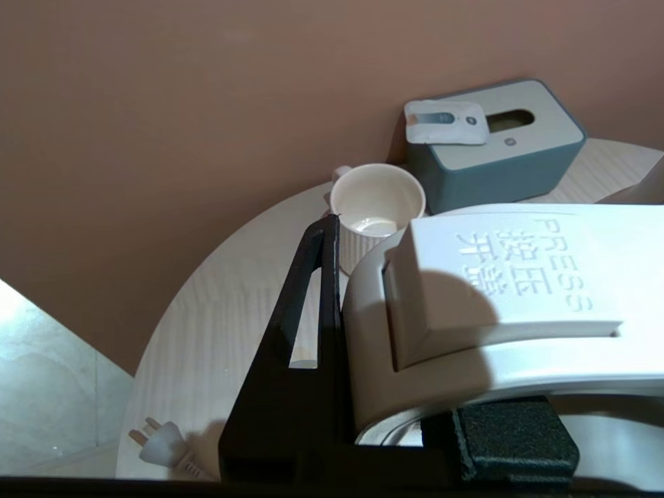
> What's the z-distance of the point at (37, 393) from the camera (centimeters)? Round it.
Looks like 125 centimeters.
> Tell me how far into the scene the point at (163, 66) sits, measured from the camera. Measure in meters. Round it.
That's 0.40 meters.
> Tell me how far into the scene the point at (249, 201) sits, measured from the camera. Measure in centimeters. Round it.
Roughly 57 centimeters.
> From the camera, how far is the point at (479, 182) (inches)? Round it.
19 inches.
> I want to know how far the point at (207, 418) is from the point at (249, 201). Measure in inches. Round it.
I'd say 10 inches.
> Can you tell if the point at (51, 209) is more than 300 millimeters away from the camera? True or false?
True.
